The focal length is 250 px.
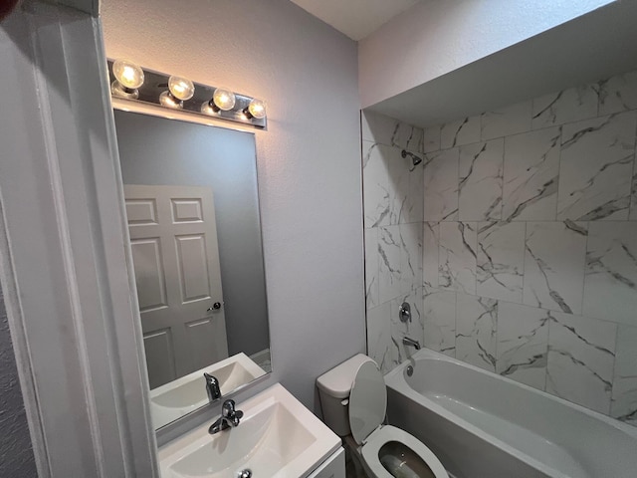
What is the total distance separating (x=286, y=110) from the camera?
1.20m

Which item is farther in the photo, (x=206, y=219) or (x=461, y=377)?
(x=461, y=377)

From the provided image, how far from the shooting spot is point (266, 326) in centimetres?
120

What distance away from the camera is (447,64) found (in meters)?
1.14

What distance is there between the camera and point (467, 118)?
1.78 metres

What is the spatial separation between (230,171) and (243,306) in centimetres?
61

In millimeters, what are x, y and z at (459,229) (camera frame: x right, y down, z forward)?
(1072, -72, 1896)

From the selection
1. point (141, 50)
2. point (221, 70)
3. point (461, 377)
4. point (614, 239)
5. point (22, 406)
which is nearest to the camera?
point (22, 406)

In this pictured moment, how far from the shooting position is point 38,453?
1.03 feet

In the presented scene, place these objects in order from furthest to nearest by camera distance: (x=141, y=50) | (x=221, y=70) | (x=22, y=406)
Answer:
(x=221, y=70) → (x=141, y=50) → (x=22, y=406)

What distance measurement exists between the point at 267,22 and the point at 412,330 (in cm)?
221

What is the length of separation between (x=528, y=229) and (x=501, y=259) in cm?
25

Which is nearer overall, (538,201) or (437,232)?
(538,201)

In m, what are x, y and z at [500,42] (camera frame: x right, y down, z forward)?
(0.73, -0.79, 1.00)

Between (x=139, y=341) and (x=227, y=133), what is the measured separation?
91cm

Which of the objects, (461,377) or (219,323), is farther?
(461,377)

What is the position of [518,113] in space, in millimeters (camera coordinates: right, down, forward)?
(1263, -797, 1577)

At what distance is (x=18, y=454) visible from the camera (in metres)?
0.31

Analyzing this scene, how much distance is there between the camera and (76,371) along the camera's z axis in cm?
32

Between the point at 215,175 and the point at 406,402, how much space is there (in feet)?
5.89

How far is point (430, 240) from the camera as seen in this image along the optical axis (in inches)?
81.5

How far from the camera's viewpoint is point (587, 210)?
4.57 ft

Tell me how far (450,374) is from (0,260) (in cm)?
248
